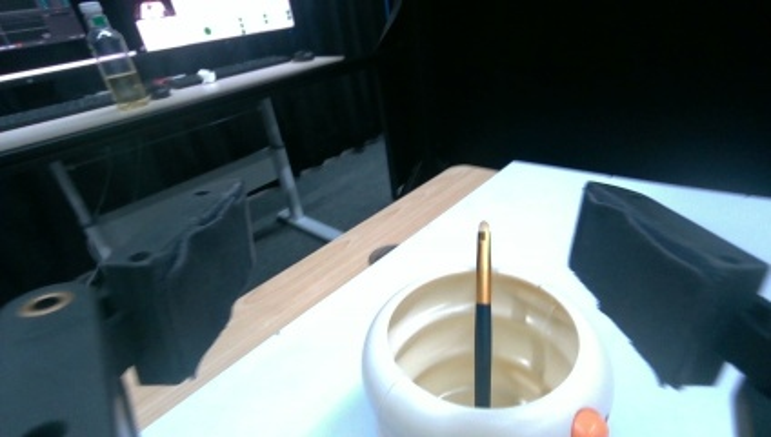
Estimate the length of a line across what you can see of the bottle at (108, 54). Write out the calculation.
Real size: about 7.1 cm
Endpoints: (97, 60), (125, 48)
Apparent size = sqrt((125 - 97)^2 + (60 - 48)^2) = 30 px
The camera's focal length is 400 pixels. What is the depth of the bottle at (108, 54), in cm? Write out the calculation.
Depth = focal length * real size / apparent size = 400 * 7.1 / 30 = 94.7 cm
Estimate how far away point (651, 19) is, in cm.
69.4
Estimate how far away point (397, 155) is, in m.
1.532
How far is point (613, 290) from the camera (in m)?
0.088
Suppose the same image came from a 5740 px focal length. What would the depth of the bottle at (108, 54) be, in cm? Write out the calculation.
Depth = focal length * real size / apparent size = 5740 * 7.1 / 30 = 1358.5 cm
